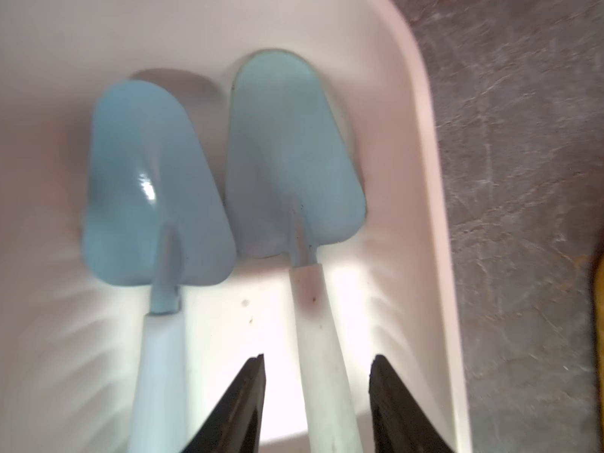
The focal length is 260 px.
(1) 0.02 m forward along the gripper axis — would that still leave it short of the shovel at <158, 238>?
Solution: Yes
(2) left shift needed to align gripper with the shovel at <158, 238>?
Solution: Yes
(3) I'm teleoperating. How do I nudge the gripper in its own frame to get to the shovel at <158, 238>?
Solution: 0.079 m left / 0.024 m up / 0.049 m forward
